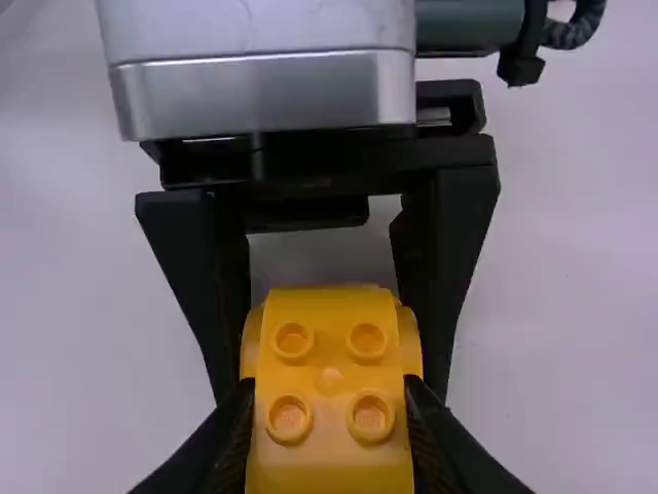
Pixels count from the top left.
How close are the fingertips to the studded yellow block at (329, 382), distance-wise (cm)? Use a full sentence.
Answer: From the end effector fingertips to the studded yellow block at (329, 382) it is 0.6 cm.
